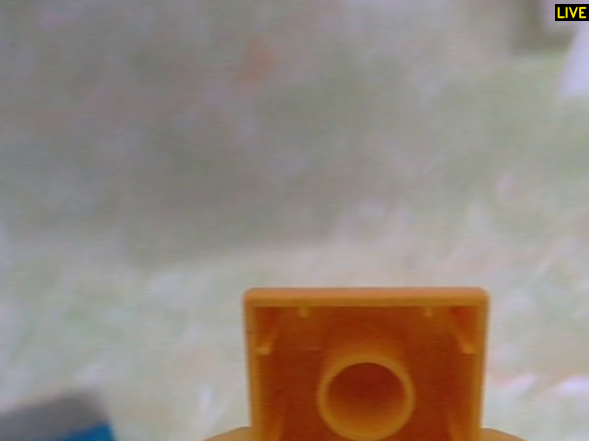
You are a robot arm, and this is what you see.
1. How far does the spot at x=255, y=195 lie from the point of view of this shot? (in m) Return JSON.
{"result_m": 0.181}
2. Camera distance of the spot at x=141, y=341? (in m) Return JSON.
{"result_m": 0.182}
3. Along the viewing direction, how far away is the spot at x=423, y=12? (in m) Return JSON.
{"result_m": 0.179}
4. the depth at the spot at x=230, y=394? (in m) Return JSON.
{"result_m": 0.181}
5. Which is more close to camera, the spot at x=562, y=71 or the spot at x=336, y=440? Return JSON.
{"result": "spot at x=336, y=440"}
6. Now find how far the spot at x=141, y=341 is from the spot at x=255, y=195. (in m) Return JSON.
{"result_m": 0.058}
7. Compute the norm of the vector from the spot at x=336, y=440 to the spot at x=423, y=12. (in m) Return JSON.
{"result_m": 0.142}
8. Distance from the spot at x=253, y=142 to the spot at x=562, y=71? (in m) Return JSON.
{"result_m": 0.102}
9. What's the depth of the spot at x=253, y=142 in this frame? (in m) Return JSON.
{"result_m": 0.180}
